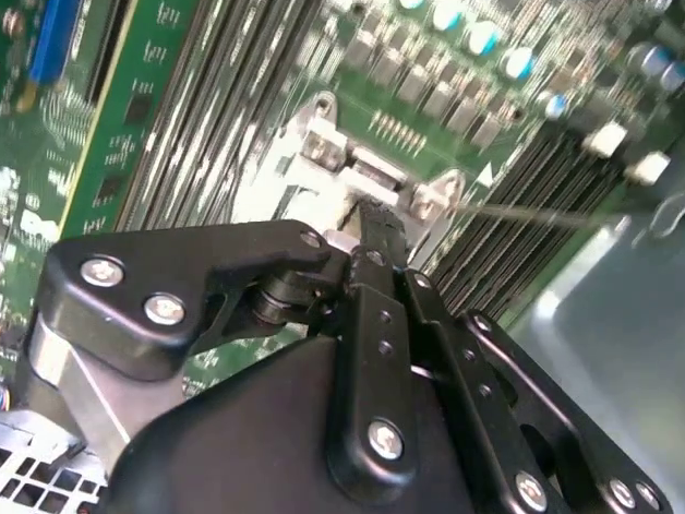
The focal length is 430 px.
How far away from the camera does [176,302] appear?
0.071 metres

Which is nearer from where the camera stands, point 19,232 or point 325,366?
point 325,366

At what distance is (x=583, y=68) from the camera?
5.72 inches

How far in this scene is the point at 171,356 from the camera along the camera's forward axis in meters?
0.066

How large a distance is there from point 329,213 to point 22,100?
10.8 cm

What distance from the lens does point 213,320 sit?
9.3 centimetres

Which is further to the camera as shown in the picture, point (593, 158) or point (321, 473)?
point (593, 158)

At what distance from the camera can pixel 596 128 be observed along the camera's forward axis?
0.141 m

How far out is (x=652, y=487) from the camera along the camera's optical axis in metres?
0.086

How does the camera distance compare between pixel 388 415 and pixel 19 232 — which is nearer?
pixel 388 415

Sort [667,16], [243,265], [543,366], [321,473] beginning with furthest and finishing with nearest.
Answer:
[543,366] → [667,16] → [243,265] → [321,473]

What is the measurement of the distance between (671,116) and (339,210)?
0.123 metres

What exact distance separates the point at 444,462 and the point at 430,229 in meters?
0.106

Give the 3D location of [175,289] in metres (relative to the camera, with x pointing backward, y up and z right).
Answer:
(-0.073, -0.006, -0.028)

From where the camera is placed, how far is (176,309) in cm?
7.0

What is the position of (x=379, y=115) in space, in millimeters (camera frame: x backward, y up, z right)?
(-152, 50, 13)

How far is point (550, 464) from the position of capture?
0.094 m

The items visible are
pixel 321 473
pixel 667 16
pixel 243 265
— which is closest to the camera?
pixel 321 473

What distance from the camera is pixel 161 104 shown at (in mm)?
146

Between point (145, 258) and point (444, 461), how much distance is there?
0.205 ft

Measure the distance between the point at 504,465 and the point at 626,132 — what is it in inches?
4.95

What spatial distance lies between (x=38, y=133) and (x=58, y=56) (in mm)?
31

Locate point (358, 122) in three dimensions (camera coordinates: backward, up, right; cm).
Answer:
(-15.4, 4.8, 0.6)
